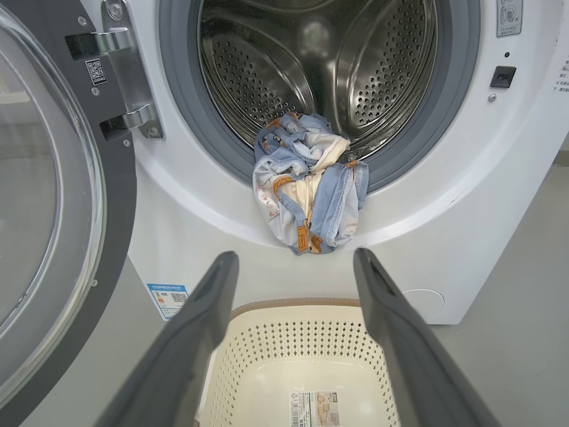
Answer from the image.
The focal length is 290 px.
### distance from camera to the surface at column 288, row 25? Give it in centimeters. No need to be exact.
53 cm

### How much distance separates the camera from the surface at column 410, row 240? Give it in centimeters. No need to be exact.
39 cm

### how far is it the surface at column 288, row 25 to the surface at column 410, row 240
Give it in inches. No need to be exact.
18 in

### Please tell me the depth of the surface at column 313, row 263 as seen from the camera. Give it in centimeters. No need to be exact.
43 cm

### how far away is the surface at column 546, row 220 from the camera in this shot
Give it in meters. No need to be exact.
0.73 m

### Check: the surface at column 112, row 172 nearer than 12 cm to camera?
no

